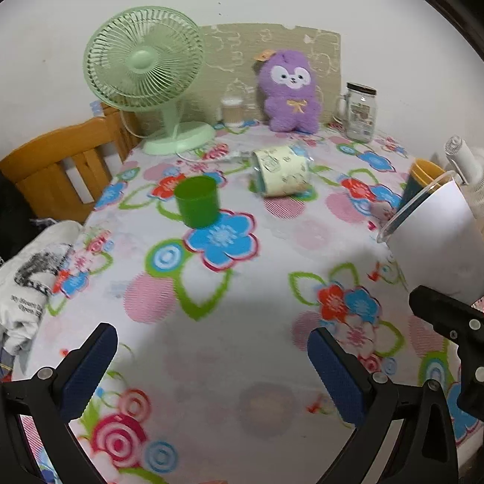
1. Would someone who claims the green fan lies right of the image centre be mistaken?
yes
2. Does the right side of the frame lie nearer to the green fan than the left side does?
no
